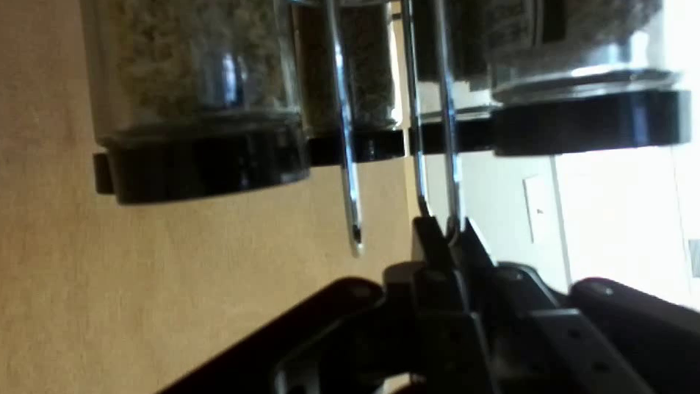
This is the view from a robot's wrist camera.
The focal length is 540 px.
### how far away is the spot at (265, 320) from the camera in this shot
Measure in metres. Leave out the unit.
0.428

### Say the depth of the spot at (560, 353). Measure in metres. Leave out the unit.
0.093

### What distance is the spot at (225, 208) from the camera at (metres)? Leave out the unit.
0.402

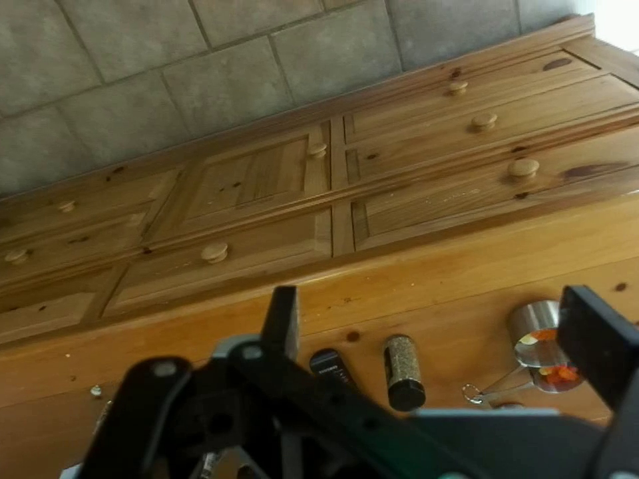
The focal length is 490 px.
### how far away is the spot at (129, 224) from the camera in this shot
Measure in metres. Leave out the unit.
1.022

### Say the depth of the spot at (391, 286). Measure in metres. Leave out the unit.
0.588

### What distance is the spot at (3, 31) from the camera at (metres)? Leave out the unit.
1.232

